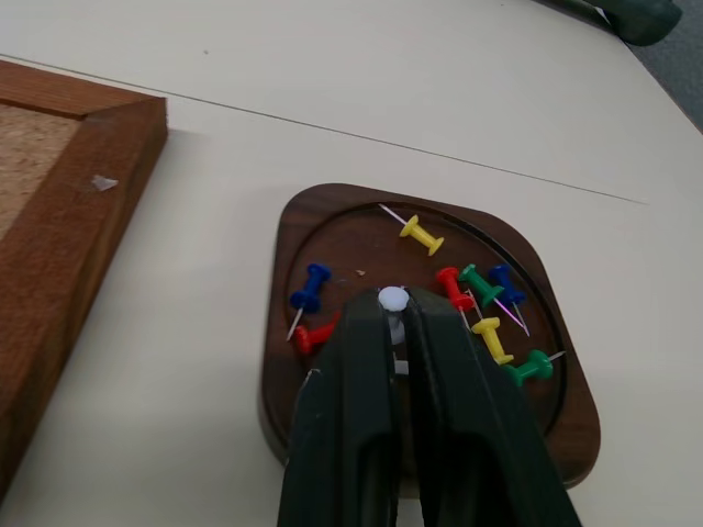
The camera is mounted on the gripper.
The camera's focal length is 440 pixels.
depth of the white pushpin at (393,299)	9.6 centimeters.
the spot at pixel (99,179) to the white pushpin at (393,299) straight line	8.6 centimeters.
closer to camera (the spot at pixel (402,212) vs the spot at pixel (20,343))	The spot at pixel (20,343).
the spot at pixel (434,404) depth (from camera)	6.0 centimeters.
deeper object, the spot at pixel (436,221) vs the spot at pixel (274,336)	The spot at pixel (436,221).
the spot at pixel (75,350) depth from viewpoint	10.0 centimeters.
